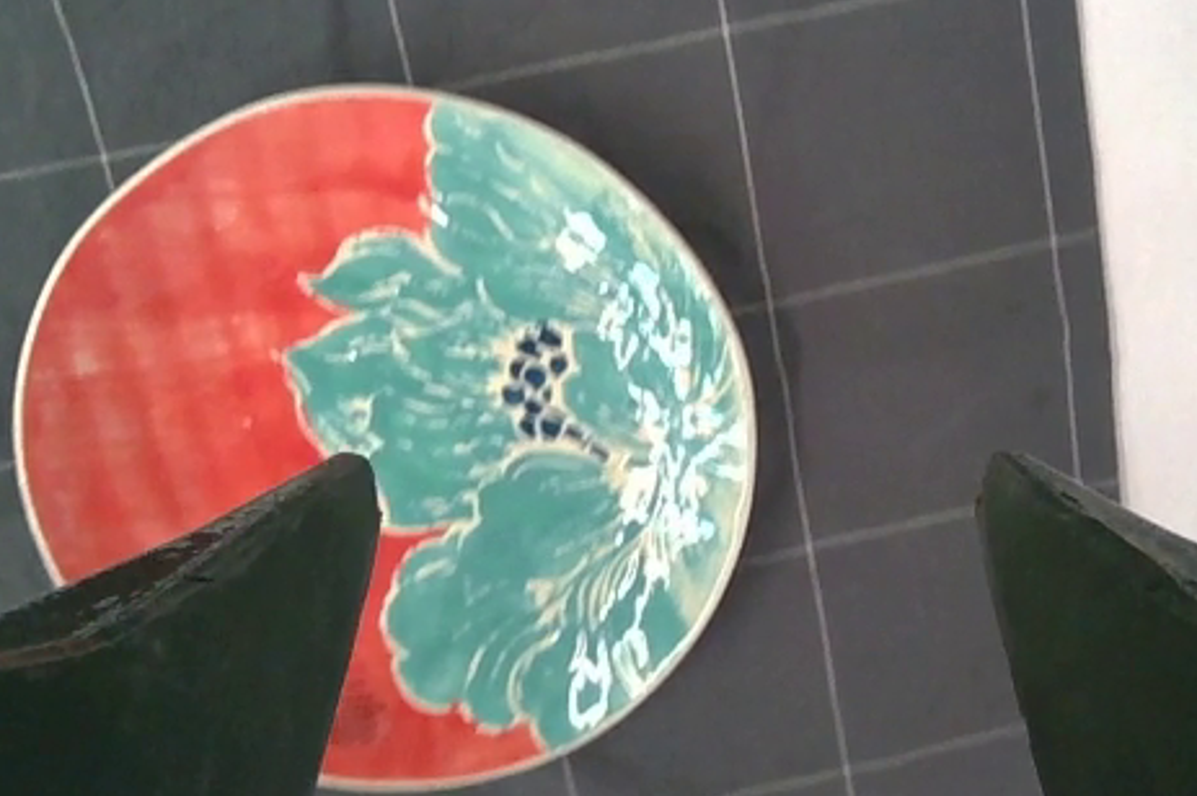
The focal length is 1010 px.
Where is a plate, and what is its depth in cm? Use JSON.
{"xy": [402, 277], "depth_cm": 30.8}
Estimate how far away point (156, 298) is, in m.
0.297
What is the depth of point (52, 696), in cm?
7.3
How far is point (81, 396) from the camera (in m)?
0.298
